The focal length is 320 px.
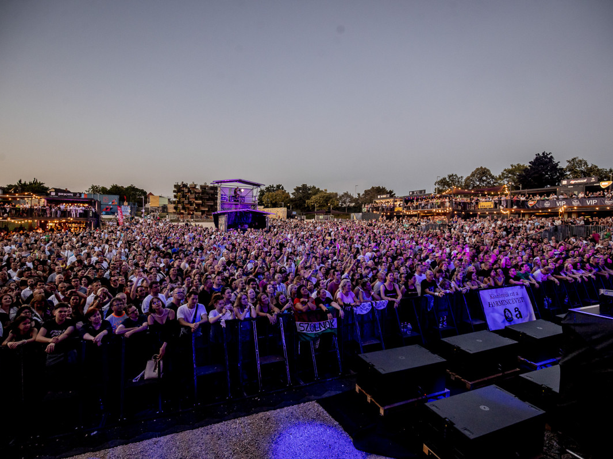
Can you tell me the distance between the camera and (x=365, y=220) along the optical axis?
5238 centimetres

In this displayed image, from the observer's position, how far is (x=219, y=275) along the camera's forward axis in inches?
320

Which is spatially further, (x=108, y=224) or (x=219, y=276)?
(x=108, y=224)

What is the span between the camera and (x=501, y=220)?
2969 cm

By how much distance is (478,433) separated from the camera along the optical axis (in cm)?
328

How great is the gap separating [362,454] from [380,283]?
13.5ft

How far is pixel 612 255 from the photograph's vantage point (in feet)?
43.4

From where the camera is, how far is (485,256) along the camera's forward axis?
40.0 ft

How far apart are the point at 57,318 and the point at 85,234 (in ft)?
61.4

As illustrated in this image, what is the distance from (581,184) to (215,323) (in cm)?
5501

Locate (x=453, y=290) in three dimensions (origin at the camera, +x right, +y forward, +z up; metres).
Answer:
(3.77, 8.08, -1.57)

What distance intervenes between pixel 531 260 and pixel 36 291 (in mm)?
15007

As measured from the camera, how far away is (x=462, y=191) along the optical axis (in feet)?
203

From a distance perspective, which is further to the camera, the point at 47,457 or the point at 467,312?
the point at 467,312

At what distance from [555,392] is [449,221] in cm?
3145

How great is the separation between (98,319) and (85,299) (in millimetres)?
2385

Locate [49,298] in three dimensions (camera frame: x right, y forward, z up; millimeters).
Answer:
(-5715, 7072, -1545)

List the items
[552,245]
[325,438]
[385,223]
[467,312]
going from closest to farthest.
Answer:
1. [325,438]
2. [467,312]
3. [552,245]
4. [385,223]

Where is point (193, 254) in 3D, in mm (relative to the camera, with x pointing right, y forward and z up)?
(-5148, 14416, -1145)

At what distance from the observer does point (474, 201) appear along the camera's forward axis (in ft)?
138

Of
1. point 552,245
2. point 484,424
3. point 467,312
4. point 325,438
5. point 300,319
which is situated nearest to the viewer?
point 484,424

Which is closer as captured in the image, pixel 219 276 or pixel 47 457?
pixel 47 457

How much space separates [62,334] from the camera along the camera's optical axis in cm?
467
